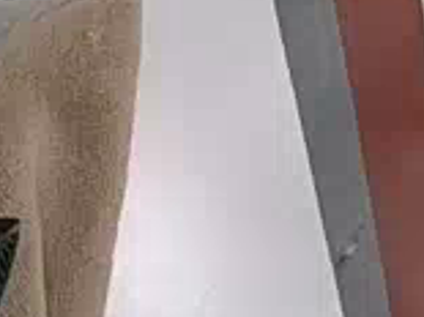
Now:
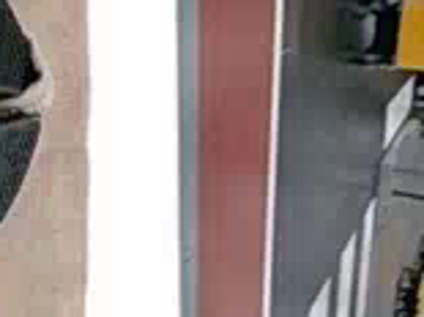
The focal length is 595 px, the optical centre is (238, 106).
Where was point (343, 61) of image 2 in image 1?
out of view
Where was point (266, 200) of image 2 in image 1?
out of view
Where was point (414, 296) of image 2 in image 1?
out of view
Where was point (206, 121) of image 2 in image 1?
[356, 74]
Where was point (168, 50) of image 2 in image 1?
out of view
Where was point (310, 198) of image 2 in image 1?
out of view
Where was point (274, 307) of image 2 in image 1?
out of view
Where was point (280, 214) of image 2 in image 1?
out of view
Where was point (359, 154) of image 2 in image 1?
out of view
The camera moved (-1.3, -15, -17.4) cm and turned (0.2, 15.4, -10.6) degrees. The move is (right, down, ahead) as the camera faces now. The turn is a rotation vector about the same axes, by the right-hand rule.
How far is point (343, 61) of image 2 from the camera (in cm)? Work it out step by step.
Match in image 1: out of view, so can't triangulate
Depth by eye ≈ 451.4 cm
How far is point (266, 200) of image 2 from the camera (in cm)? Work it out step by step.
Match in image 1: out of view, so can't triangulate
Depth by eye ≈ 327.4 cm
